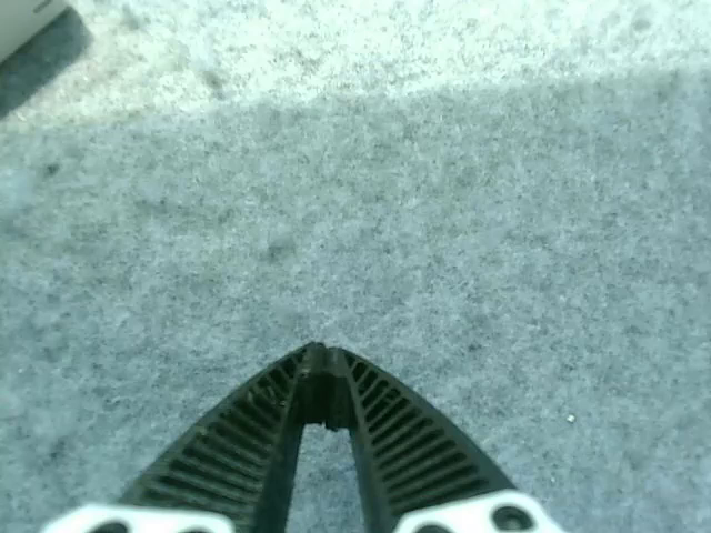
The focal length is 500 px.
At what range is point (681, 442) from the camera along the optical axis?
145 mm

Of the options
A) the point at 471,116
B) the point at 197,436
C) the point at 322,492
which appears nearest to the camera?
the point at 197,436

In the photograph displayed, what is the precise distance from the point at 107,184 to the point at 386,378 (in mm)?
105

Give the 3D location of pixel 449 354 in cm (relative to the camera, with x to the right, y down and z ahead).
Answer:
(2.4, 2.6, 14.6)

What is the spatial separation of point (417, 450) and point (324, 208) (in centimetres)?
8.6

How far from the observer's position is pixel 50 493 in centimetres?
13.0

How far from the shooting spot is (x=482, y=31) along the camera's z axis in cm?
17.8

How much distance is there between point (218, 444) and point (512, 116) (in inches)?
5.42

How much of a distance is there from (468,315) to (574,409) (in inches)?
1.56

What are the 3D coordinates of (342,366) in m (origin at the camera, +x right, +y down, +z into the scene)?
(-0.006, 0.023, 0.114)

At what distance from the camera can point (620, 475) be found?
141 millimetres

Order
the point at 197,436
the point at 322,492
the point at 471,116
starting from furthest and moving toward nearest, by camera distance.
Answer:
1. the point at 471,116
2. the point at 322,492
3. the point at 197,436

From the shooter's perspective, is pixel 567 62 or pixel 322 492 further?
pixel 567 62

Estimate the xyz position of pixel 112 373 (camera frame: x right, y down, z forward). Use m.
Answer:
(-0.070, 0.029, 0.138)

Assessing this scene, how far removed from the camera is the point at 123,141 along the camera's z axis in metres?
0.15

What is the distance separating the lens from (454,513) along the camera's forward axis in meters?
0.07

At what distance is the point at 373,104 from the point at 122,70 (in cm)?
8.1

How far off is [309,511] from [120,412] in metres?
0.06

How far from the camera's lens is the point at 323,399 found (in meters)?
0.11

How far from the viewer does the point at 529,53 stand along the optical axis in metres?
0.18

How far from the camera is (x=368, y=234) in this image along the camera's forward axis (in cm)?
15.4

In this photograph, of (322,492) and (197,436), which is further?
(322,492)

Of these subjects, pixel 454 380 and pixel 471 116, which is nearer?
pixel 454 380
